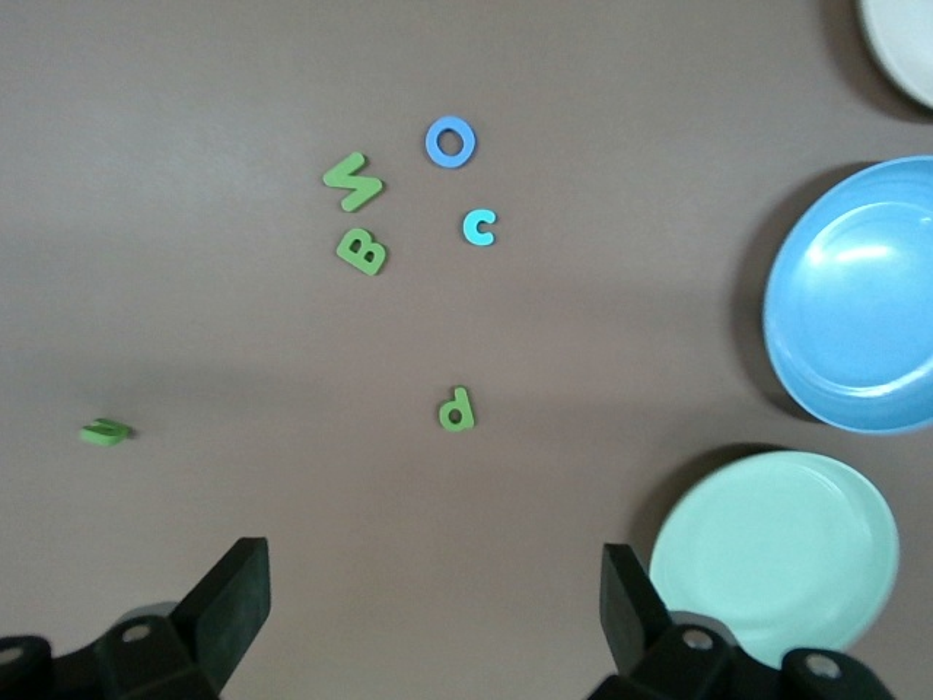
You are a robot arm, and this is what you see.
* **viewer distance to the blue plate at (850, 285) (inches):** 16.6
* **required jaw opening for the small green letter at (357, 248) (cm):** 3.4
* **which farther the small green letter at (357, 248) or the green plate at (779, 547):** green plate
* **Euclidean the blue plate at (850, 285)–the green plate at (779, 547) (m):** 0.223
